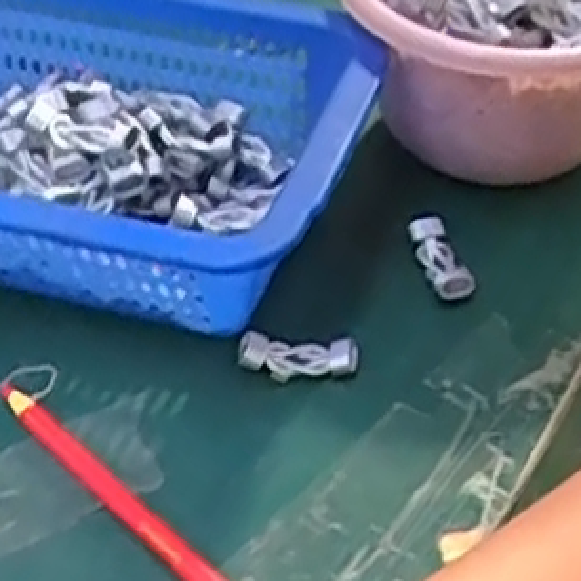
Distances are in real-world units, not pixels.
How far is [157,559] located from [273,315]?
0.358ft

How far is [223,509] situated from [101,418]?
0.203ft

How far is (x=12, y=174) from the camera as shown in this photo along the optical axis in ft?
1.503

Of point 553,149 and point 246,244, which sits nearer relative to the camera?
point 246,244

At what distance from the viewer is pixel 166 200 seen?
18.27 inches

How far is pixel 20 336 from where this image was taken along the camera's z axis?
44.4 cm

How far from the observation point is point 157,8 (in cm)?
48.5

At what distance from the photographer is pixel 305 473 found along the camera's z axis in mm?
396

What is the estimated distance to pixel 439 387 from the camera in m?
0.420

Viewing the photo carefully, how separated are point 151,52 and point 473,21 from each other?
0.139 metres

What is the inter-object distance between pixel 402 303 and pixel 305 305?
40mm

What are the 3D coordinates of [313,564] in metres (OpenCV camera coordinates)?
(0.008, 0.092, 0.370)

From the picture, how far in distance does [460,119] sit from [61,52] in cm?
17.9

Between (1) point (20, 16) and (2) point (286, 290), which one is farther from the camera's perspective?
(1) point (20, 16)

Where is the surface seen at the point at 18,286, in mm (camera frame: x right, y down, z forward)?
(-106, -1, 449)

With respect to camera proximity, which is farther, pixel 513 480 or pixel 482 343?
pixel 482 343

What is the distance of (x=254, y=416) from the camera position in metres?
0.416

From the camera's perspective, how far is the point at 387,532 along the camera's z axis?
377 mm

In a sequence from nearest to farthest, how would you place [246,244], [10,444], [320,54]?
[246,244]
[10,444]
[320,54]

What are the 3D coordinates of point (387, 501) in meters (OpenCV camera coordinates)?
(0.034, 0.074, 0.385)

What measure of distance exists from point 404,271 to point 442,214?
0.034m

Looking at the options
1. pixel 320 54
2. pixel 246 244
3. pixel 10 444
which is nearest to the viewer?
pixel 246 244

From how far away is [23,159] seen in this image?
45.9 cm
